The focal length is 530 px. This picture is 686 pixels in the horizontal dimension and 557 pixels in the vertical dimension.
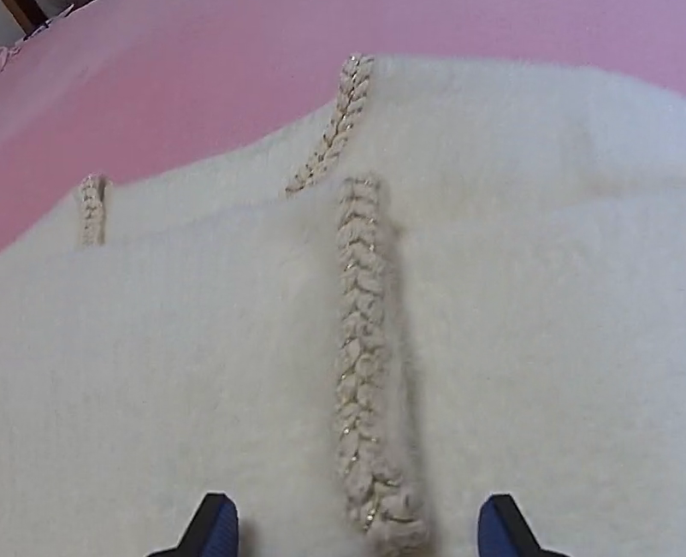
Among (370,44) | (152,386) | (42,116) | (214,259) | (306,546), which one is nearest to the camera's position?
(306,546)

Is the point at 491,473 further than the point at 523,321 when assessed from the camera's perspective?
No

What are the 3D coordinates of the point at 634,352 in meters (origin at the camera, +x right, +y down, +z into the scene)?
(0.083, 0.019, 0.133)

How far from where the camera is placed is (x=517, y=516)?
0.317 feet

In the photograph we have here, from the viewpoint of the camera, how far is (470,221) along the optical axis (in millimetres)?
185

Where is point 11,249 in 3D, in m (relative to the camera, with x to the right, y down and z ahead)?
(-0.229, -0.029, 0.313)

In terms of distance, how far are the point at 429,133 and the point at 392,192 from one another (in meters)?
0.037

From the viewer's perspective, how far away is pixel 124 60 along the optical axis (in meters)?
0.556

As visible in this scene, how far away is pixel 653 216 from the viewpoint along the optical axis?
0.520ft

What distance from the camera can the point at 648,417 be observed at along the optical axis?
0.120 m

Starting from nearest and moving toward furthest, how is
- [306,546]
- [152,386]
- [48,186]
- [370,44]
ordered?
1. [306,546]
2. [152,386]
3. [370,44]
4. [48,186]

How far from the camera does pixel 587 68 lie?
212mm

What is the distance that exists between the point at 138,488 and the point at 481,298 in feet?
0.425

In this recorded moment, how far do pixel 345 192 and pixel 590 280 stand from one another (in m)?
0.092

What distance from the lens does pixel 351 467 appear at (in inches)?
4.85

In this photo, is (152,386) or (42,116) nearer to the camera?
(152,386)

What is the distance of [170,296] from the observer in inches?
7.98

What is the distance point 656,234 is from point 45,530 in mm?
245

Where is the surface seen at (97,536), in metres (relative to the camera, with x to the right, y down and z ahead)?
(-0.086, 0.085, 0.150)

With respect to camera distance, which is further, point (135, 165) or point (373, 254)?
point (135, 165)

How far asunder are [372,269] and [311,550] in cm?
8.6

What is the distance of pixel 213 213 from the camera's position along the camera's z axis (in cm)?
24.2

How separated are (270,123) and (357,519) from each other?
0.763 ft
